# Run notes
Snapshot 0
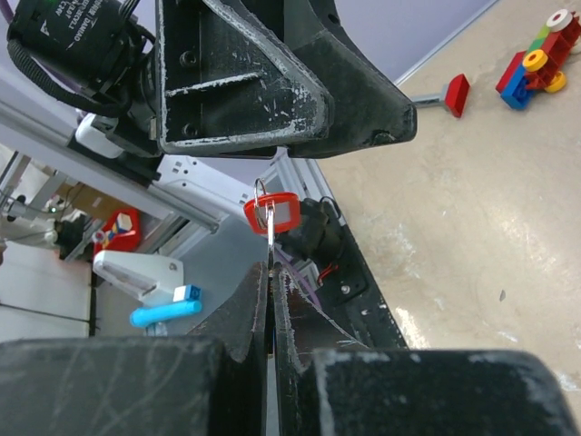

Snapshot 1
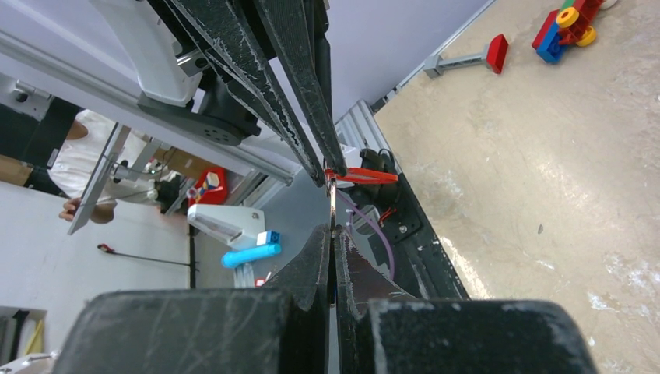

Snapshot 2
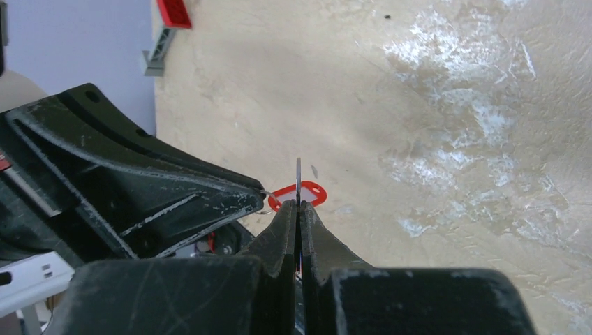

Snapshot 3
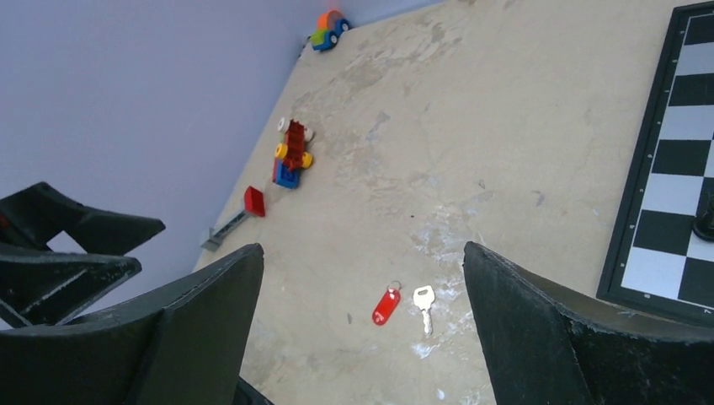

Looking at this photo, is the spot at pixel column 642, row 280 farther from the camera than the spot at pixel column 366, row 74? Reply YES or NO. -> NO.
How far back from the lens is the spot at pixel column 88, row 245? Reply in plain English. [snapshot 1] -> 237.9 centimeters, roughly.
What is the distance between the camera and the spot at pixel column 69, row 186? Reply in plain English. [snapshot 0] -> It's 109.3 centimeters away.
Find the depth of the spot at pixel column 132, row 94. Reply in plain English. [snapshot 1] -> 67.8 centimeters from the camera.
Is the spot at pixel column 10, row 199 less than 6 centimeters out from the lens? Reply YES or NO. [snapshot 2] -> NO.
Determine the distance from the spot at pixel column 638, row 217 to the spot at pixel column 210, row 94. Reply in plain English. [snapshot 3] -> 79.8 centimeters
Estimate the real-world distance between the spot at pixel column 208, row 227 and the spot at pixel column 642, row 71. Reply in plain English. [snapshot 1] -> Straight line: 90.2 centimeters.
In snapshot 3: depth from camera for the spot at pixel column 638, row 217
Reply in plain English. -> Maybe 31.6 centimeters.
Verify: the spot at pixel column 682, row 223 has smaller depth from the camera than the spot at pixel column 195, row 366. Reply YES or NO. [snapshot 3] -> NO.
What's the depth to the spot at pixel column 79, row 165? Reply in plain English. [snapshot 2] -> 15.4 centimeters.
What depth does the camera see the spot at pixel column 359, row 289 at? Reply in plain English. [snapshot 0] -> 63.3 centimeters, roughly.
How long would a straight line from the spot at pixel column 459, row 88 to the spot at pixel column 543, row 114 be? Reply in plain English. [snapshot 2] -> I get 5.1 centimeters.
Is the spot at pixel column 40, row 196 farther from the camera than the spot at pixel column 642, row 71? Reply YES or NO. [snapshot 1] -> YES.
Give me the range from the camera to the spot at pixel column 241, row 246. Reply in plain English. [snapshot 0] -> The spot at pixel column 241, row 246 sits about 86.3 centimeters away.
